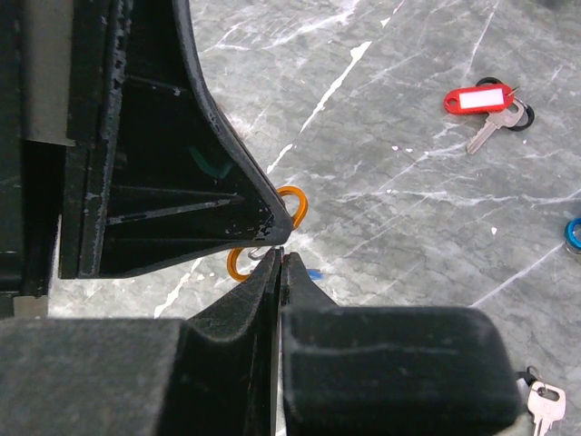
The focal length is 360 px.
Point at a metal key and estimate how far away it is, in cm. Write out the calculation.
Pixel: (505, 118)
Edges: (468, 142), (522, 105)
Size in the image = √((522 − 468)² + (142 − 105)²) = 65 px
Physical size ≈ 4.8 cm
Depth = focal length × physical size ÷ size in the image = 360 × 4.8 ÷ 65 = 26.6 cm
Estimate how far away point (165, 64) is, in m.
0.083
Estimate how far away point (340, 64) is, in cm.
29.8
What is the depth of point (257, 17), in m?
0.316
